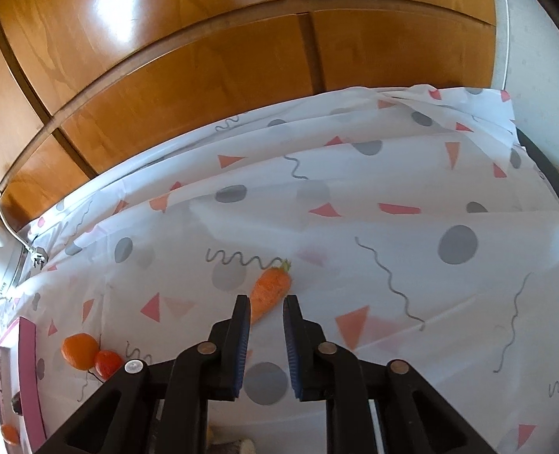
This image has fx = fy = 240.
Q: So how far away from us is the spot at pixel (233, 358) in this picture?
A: About 70 mm.
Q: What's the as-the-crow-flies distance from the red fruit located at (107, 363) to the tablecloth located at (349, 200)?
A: About 246 mm.
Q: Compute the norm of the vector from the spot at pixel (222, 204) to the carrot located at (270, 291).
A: About 96 mm.
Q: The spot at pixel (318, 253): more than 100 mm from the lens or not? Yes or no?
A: Yes.
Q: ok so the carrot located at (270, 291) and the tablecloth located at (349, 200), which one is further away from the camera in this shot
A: The tablecloth.
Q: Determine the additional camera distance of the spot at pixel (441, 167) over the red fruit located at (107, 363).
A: About 59 mm.
